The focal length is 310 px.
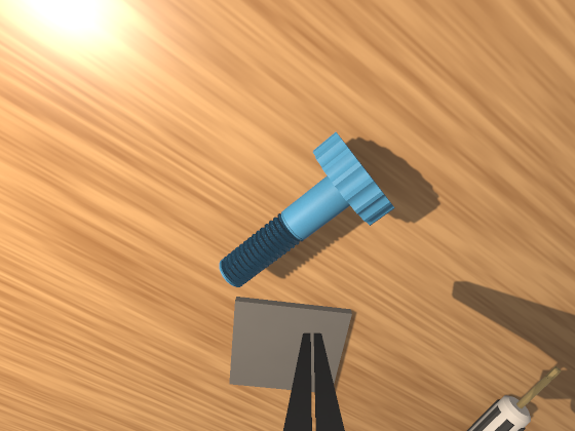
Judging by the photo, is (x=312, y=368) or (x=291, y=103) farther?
(x=312, y=368)

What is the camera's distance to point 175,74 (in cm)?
16.4

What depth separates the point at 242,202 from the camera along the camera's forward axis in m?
0.190

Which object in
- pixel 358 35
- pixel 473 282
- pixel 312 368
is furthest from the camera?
pixel 312 368

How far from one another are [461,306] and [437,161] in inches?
4.27

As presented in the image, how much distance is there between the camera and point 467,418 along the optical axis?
260 millimetres

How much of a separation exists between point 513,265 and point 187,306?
223mm

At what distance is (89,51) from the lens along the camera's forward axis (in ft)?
0.530

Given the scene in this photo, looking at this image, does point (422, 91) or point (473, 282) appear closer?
point (422, 91)

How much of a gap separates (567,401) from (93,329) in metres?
0.379

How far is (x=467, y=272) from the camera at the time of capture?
204 millimetres

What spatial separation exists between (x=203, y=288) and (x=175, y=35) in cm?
15.1

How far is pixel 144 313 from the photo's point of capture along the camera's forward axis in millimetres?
226

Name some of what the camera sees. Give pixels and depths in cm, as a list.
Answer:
- bolt (310,212): 15.5 cm
- screwdriver (501,424): 23.5 cm
- tile (279,339): 22.5 cm

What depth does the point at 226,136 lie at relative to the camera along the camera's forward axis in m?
0.175

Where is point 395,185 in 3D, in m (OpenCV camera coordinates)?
(0.064, -0.018, 0.182)

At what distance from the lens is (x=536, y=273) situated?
0.663 feet

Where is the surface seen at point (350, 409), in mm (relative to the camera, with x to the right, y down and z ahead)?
(53, 163, 260)
